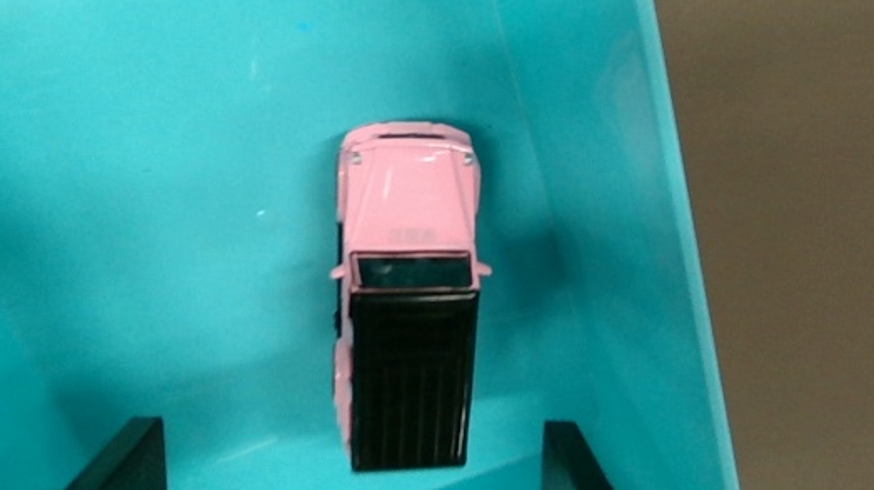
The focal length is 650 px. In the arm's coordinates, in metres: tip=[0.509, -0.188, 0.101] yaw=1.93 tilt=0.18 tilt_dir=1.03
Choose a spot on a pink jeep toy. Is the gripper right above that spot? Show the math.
Pink jeep toy: at (407, 272)
Where the gripper would land: (349, 337)
Error right in the image ≈ 0.021 m
Error up in the image ≈ 0.019 m
Image right, in the arm's axes = (cos(yaw), sin(yaw)) = (cos(1.93), sin(1.93)) = (-0.352, 0.936)
Image up, in the arm's axes = (-sin(yaw), cos(yaw)) = (-0.936, -0.352)
Move = error right · image right + error up · image up = 0.021 · (-0.352, 0.936) + 0.019 · (-0.936, -0.352) = (-0.025, 0.013) m
Target = tip + move = (0.509, -0.188) + (-0.025, 0.013) = (0.484, -0.175) m
Distance to move = √((-0.025)² + 0.013²) = 0.028 m
Lined up (within 0.02 m)? 0.028 ≥ 0.02, so no
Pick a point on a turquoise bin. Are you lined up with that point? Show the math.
Turquoise bin: at (140, 7)
Where the gripper would land: (349, 337)
Error right in the image ≈ -0.068 m
Error up in the image ≈ 0.109 m
Image right, in the arm's axes = (cos(yaw), sin(yaw)) = (cos(1.93), sin(1.93)) = (-0.352, 0.936)
Image up, in the arm's axes = (-sin(yaw), cos(yaw)) = (-0.936, -0.352)
Move = error right · image right + error up · image up = -0.068 · (-0.352, 0.936) + 0.109 · (-0.936, -0.352) = (-0.078, -0.102) m
Target = tip + move = (0.509, -0.188) + (-0.078, -0.102) = (0.431, -0.290) m
Distance to move = √((-0.078)² + (-0.102)²) = 0.128 m
Lined up (within 0.02 m)? 0.128 ≥ 0.02, so no
